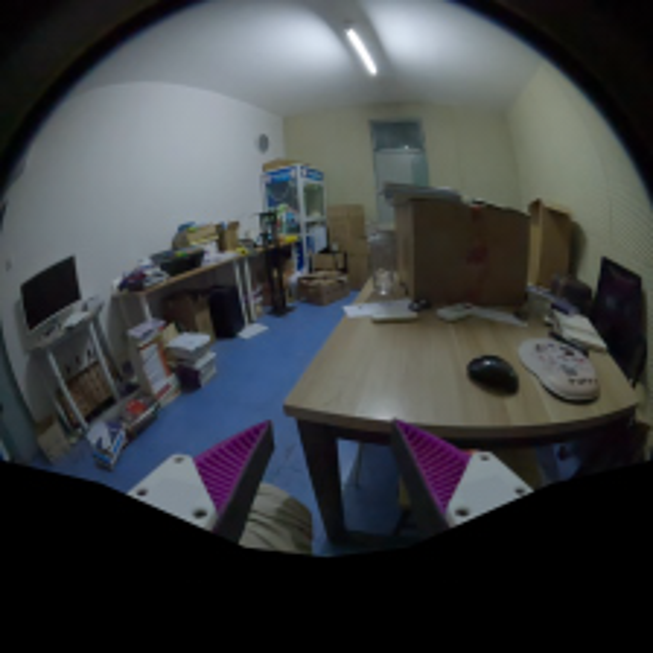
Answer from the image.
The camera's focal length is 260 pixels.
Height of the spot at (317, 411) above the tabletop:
0 millimetres
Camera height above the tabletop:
255 millimetres
